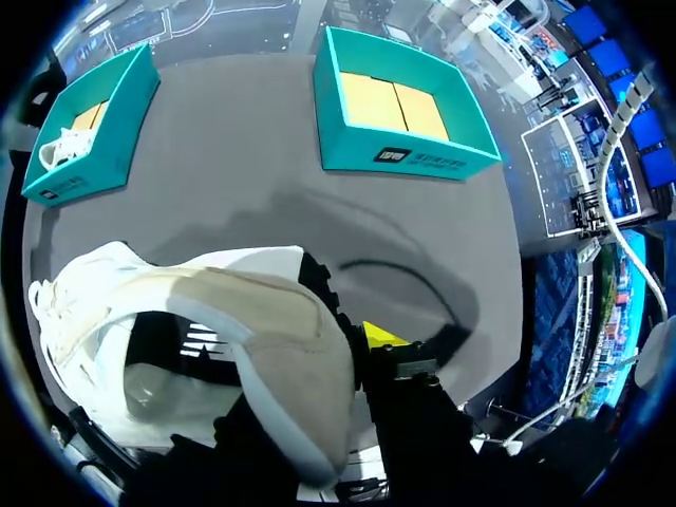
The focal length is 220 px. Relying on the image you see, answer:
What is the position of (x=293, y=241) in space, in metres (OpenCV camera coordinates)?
(-0.082, -0.004, 0.364)

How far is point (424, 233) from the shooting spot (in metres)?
0.445

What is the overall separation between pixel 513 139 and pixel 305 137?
328.7cm

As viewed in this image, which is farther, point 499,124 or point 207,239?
point 499,124

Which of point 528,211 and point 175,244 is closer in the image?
point 175,244

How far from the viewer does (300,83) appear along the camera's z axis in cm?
41.1

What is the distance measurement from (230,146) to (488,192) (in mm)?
666

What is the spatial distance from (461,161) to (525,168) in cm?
292.0

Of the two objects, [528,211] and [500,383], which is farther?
[528,211]

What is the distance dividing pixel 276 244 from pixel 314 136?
8.76 inches

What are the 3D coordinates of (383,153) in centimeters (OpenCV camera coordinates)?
(6.9, -15.2, 35.5)

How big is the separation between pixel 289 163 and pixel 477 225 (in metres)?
0.476

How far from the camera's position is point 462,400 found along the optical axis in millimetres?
428

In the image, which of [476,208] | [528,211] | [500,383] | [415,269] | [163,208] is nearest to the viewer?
[163,208]

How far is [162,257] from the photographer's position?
289 millimetres

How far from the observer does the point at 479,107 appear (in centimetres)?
39.8

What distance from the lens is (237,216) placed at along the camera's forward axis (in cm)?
34.1

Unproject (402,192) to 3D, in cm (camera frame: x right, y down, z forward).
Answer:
(12.4, -10.5, 44.3)

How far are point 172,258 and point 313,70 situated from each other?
50.9 cm

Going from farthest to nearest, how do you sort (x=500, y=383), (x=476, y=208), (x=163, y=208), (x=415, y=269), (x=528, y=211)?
(x=528, y=211) > (x=500, y=383) > (x=476, y=208) > (x=415, y=269) > (x=163, y=208)

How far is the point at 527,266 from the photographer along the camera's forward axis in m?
1.771

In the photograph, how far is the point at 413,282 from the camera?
0.422 meters

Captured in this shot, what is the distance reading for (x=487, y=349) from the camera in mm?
473
